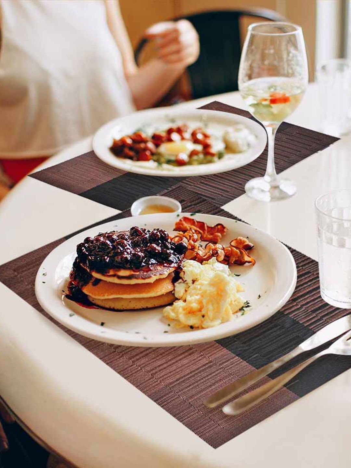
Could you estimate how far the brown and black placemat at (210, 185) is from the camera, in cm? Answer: 136.4 centimeters
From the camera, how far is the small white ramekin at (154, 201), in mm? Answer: 1285 millimeters
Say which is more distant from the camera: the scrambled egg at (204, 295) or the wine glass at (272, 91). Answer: the wine glass
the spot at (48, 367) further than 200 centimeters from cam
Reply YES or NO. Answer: NO
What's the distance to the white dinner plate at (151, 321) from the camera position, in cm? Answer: 105.9 centimeters
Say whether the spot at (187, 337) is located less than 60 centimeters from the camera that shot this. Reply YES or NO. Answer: NO
